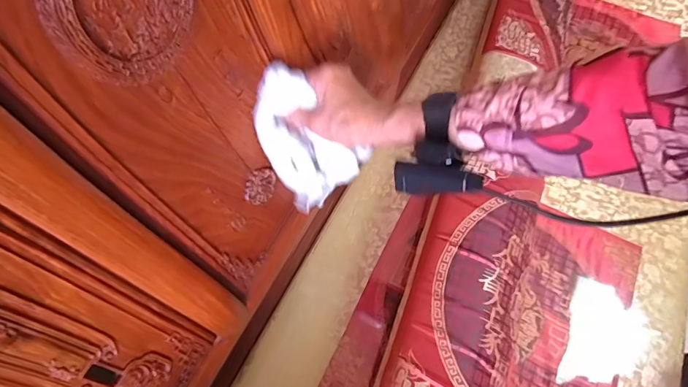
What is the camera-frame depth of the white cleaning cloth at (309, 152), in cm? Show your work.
Edges: (263, 72), (357, 176)
Physical size parallel to the image plane ≈ 14.7 cm
Size in pixels = √((357 - 263)² + (176 - 72)²) = 140 px
Focal length ≈ 410 px
Depth = focal length × physical size / size in pixels = 410 × 14.7 / 140 = 43.0 cm
